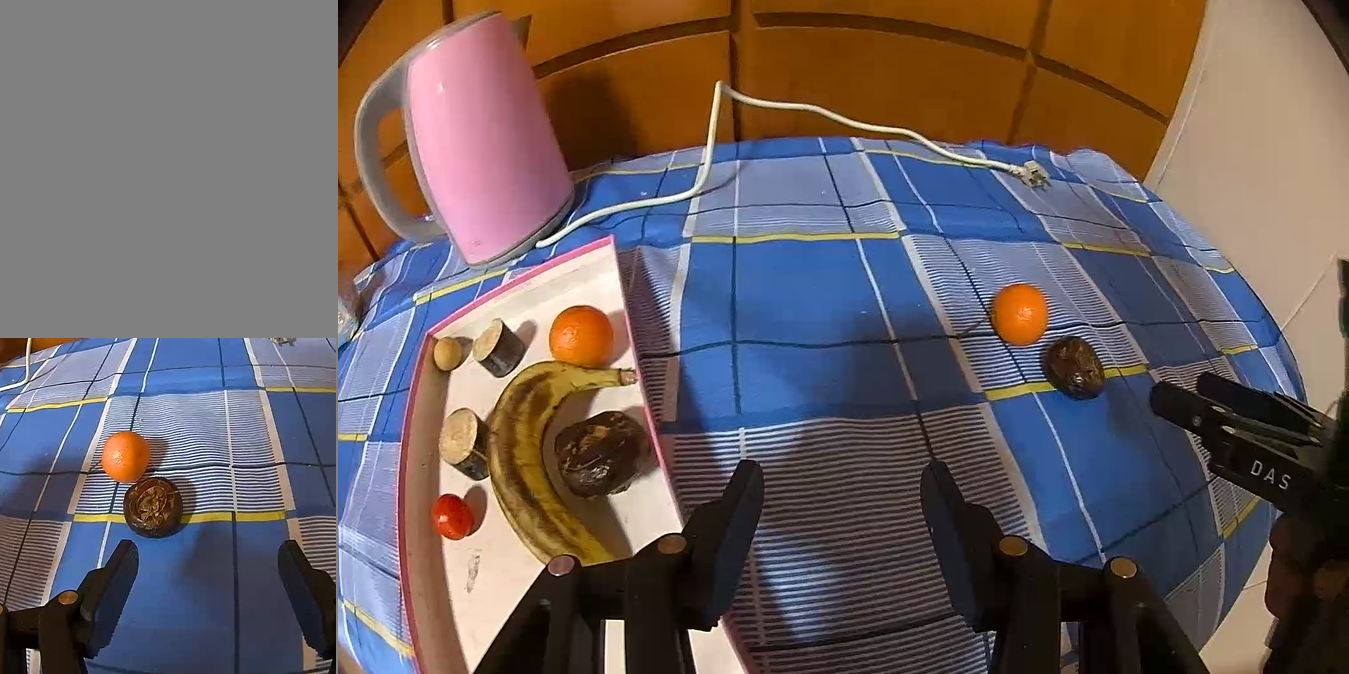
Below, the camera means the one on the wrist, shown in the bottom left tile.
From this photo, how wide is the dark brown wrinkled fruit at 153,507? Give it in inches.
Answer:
approx. 1.6 inches
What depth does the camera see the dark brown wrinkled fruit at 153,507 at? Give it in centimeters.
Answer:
approx. 17.4 centimeters
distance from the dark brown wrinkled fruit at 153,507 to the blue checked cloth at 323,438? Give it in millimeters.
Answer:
approx. 165 millimeters
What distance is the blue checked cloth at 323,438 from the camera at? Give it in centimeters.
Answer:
approx. 23.4 centimeters
